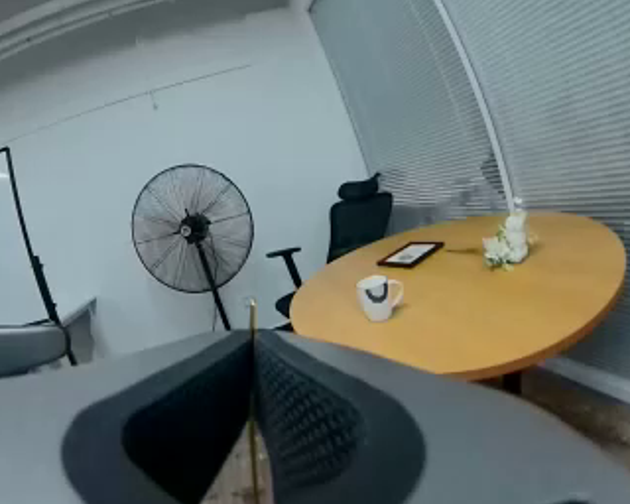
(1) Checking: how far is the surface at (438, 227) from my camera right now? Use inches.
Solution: Somewhere near 51.2 in.
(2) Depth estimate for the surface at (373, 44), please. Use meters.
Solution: About 1.450 m from the camera.
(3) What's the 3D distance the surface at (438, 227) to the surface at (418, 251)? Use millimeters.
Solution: Around 290 mm, point to point.
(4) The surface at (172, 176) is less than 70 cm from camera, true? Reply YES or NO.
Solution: NO
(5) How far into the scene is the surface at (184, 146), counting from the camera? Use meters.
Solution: Estimated at 1.882 m.
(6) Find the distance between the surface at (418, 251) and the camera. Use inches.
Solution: It's roughly 42.7 in from the lens.
